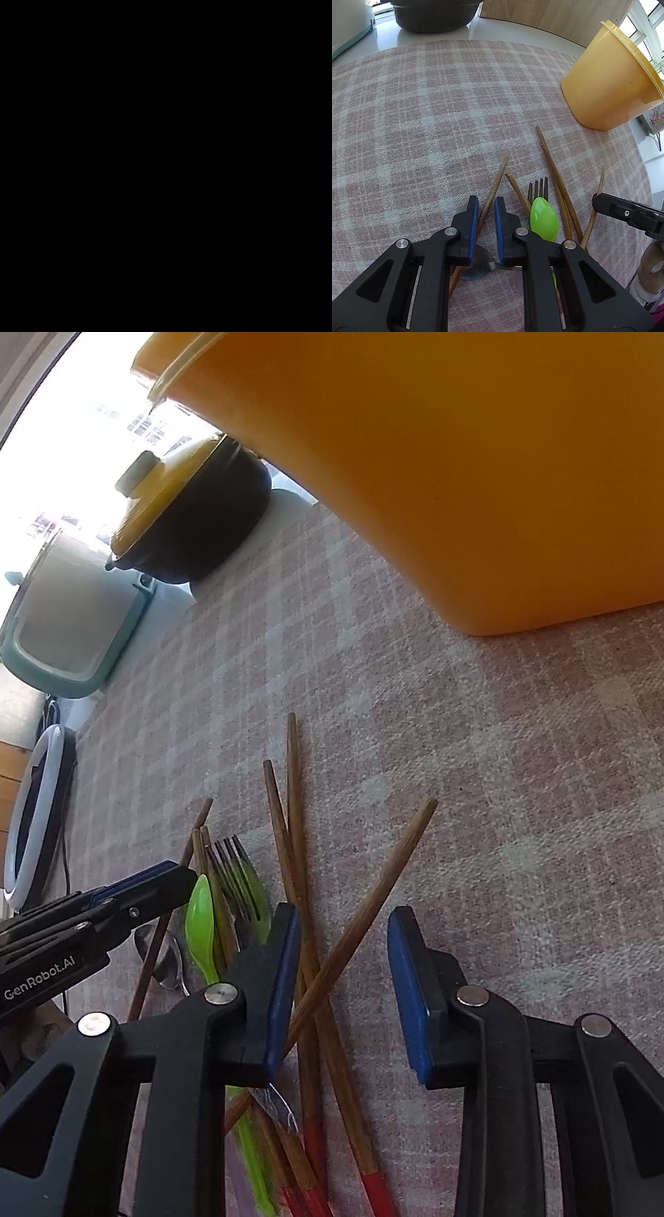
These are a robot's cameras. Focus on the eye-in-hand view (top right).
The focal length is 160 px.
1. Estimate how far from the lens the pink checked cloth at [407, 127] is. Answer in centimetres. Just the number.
12.4
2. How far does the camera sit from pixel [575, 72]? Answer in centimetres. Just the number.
17.6
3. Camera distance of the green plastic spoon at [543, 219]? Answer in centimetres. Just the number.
11.6
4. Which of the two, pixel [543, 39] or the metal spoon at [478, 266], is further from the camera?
pixel [543, 39]
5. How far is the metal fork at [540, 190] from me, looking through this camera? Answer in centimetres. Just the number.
14.5
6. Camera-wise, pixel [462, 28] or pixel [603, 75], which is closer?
pixel [603, 75]
